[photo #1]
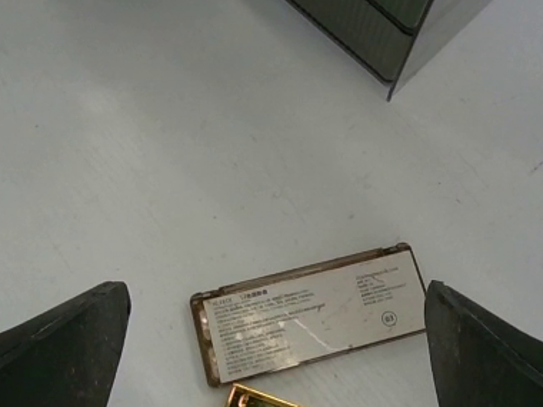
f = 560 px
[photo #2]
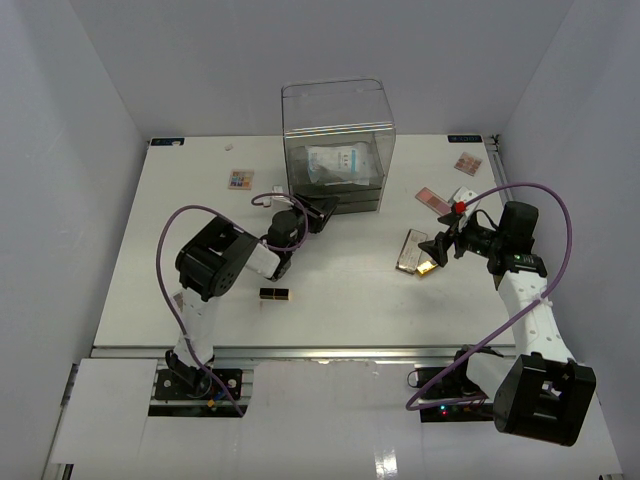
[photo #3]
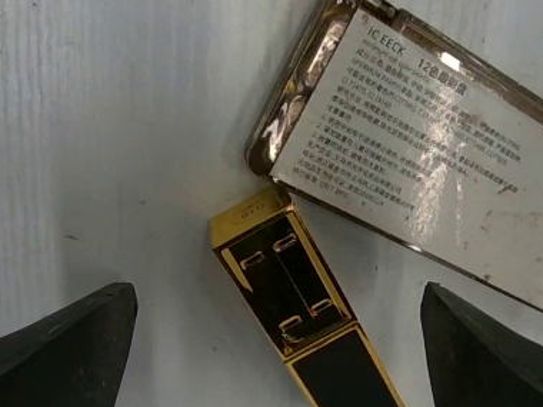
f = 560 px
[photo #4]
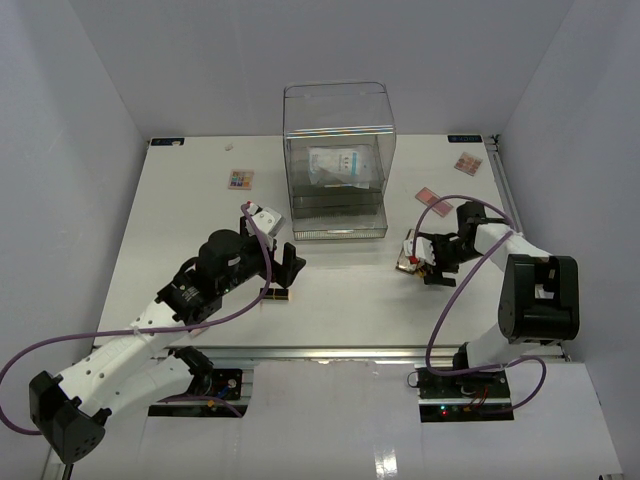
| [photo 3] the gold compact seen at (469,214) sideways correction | Right 2 in. |
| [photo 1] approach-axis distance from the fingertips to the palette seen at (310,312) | 3 in. |
